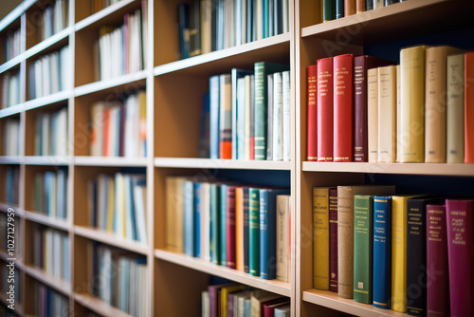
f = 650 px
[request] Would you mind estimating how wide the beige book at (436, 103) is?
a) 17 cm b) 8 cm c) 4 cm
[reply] c
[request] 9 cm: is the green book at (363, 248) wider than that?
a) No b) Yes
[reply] a
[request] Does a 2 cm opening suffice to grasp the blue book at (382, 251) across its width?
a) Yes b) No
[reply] b
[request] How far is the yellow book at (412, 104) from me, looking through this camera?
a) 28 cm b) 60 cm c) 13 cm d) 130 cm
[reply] d
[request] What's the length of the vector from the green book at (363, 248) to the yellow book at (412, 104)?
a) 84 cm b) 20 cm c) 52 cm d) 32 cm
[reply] d
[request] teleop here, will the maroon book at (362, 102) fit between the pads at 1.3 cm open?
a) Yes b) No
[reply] b
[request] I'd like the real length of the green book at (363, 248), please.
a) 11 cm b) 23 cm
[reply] b
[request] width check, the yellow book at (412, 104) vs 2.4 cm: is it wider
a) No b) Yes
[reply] b
